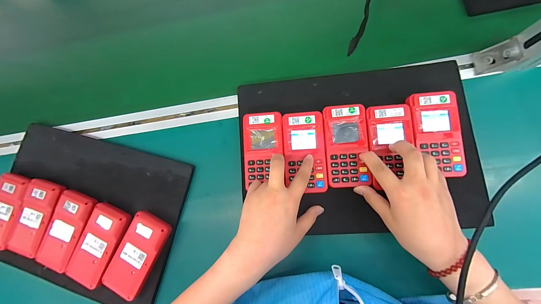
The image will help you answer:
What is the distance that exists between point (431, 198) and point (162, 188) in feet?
1.248

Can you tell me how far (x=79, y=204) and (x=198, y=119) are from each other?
23.6 cm

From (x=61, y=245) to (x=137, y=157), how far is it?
0.594ft

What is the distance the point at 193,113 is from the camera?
419mm

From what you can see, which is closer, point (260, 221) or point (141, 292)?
point (260, 221)

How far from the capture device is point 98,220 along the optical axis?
36.6 cm

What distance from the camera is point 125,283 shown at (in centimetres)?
34.6

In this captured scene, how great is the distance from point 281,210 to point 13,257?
1.618 feet

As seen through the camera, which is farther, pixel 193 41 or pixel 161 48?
pixel 193 41

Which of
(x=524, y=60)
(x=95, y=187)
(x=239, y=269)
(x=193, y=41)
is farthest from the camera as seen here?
(x=193, y=41)

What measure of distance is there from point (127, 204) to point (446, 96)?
0.516m

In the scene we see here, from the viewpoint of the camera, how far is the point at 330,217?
0.349 m

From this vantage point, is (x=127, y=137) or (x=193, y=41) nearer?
(x=127, y=137)

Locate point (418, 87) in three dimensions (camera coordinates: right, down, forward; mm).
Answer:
(230, -101, 354)

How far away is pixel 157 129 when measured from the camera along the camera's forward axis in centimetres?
40.4

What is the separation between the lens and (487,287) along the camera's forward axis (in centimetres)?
23.2

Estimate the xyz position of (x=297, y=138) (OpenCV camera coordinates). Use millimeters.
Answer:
(41, -21, 346)

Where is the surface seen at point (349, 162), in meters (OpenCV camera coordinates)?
(0.115, 0.016, 0.331)

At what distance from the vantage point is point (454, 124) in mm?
317

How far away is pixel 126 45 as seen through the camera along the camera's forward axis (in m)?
0.464

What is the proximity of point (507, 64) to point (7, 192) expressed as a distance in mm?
812

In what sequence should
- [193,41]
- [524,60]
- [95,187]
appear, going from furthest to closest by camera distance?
[193,41] > [95,187] > [524,60]

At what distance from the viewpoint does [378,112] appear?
33.1 cm
